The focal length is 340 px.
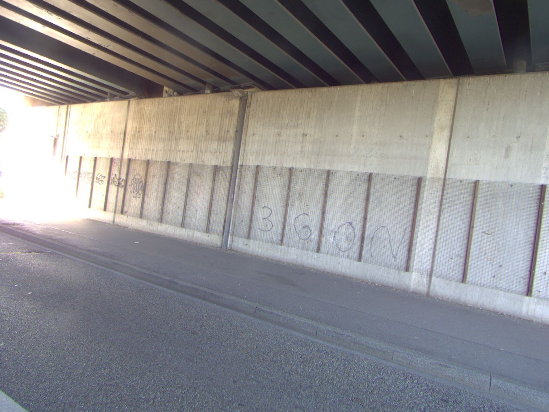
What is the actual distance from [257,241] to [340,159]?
3.10 meters

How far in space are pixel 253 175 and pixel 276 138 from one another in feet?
3.88

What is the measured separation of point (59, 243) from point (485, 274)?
30.7ft

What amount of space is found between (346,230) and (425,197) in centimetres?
188

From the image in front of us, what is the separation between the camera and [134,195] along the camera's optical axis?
12.2 metres

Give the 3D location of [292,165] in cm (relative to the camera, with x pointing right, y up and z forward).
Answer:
(48, 102, 897)

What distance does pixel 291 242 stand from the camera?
348 inches

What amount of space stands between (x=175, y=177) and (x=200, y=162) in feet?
3.84

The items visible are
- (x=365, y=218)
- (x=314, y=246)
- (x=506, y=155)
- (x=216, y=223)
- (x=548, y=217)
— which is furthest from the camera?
(x=216, y=223)

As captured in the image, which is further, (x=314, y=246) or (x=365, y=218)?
(x=314, y=246)

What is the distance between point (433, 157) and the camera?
7.32 m

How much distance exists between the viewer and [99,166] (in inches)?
527

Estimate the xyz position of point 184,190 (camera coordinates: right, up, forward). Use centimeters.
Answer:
(-291, 47, 1092)

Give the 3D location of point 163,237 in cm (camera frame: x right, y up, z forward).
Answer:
(-362, -98, 1097)

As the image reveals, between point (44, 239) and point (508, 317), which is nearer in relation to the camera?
point (508, 317)

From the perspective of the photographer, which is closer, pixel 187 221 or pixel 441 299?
pixel 441 299

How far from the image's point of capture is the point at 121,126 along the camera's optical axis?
42.2 feet

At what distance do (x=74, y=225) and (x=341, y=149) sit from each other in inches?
360

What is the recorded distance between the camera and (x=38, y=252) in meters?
7.39

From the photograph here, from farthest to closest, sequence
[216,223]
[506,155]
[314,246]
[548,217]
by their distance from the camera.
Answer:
[216,223] → [314,246] → [506,155] → [548,217]

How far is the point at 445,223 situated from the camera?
7.05 metres

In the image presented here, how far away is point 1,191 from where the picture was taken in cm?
1833

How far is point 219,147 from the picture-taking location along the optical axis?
1029cm
